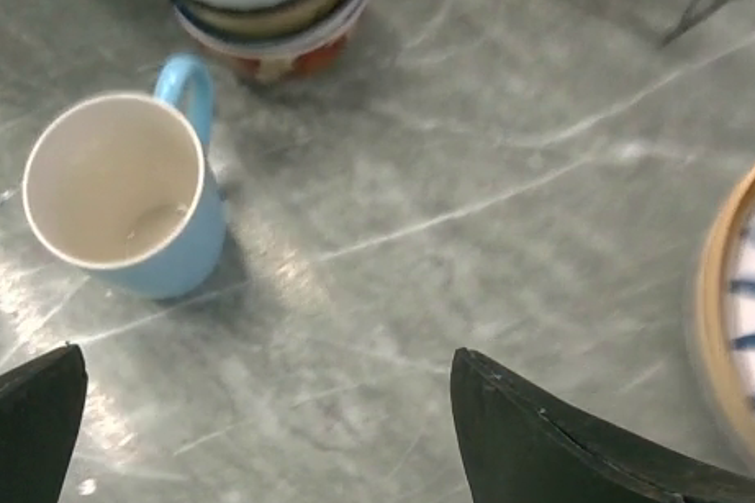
Hand placement for shoving the mug away from the gripper: left or right side of it, from the camera's view?
right
Could the gripper sweep through the whole left half of the photo and hit the mug?
yes
